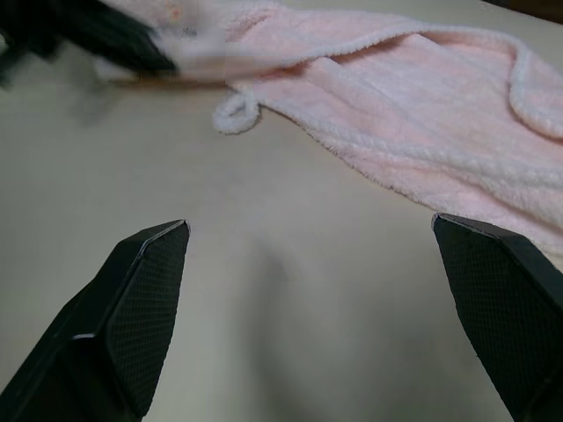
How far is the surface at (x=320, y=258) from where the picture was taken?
6.0 inches
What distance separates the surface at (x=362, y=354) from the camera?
4.9 inches
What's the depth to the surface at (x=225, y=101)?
9.2 inches
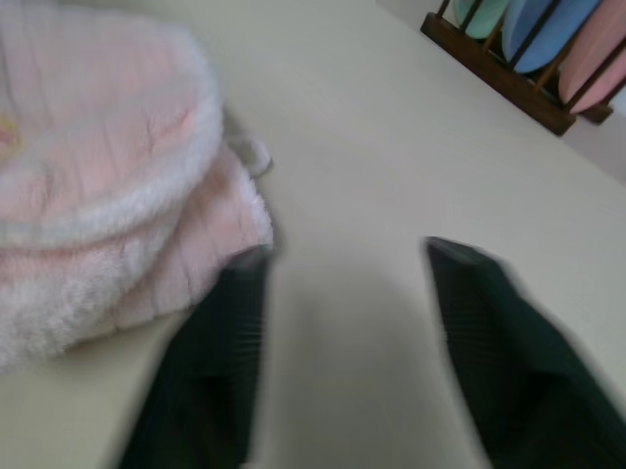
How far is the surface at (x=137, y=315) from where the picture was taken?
4.8 inches
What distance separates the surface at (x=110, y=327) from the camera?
4.6 inches
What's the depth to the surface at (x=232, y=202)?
6.0 inches
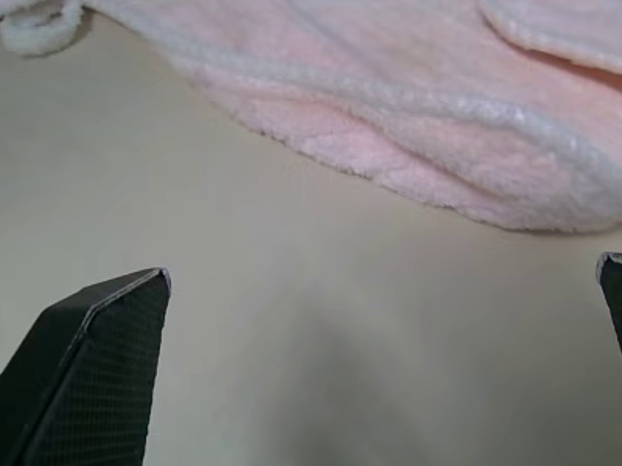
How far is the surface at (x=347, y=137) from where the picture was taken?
7.9 inches
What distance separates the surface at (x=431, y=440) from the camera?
5.5 inches
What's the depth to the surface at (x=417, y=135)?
7.8 inches
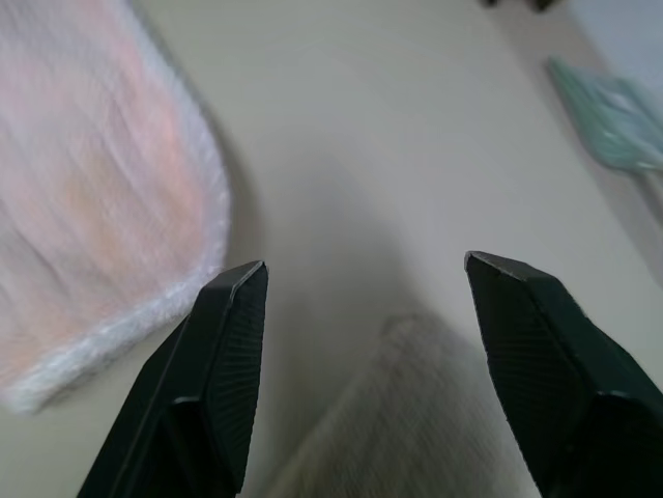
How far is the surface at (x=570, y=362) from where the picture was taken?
2.4 inches
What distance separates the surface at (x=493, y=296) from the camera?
3.4 inches
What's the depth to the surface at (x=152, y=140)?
6.6 inches
